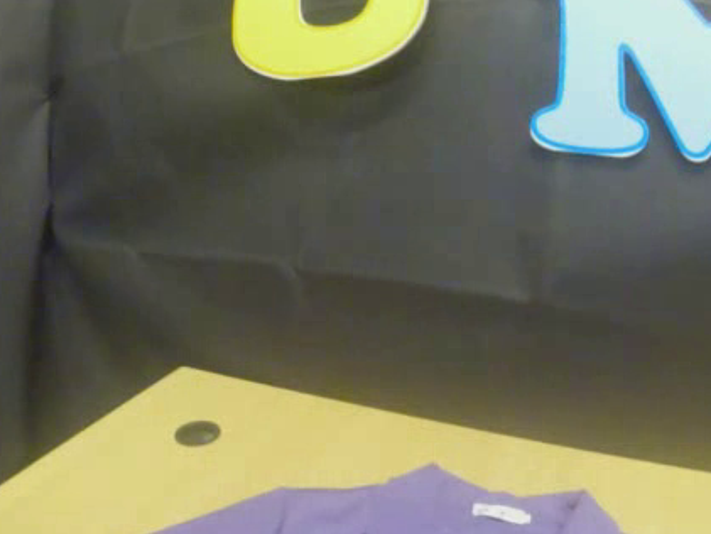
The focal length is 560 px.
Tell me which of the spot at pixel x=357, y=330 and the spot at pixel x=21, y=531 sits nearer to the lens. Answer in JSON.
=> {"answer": "spot at pixel x=21, y=531"}
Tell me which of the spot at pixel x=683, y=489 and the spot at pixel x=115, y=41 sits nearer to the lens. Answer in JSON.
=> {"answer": "spot at pixel x=683, y=489"}
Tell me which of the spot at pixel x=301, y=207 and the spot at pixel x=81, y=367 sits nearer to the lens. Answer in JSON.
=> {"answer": "spot at pixel x=301, y=207"}
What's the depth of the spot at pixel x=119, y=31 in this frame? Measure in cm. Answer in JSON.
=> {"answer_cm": 72.1}
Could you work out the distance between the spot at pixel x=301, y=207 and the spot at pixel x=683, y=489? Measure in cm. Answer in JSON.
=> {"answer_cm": 55.4}
